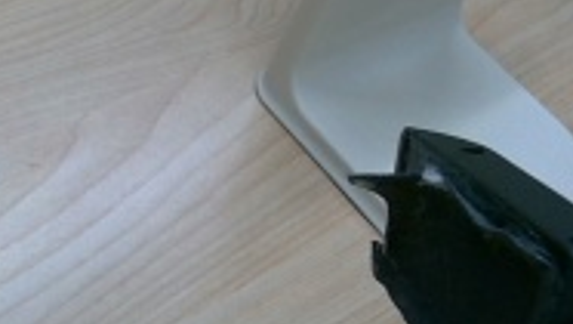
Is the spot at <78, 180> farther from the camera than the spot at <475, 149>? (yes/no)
Yes.
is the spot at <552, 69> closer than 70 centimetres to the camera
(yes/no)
Yes.
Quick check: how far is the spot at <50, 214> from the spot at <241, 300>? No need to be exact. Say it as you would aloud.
Seven centimetres.
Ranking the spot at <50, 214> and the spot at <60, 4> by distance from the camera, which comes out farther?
The spot at <60, 4>.
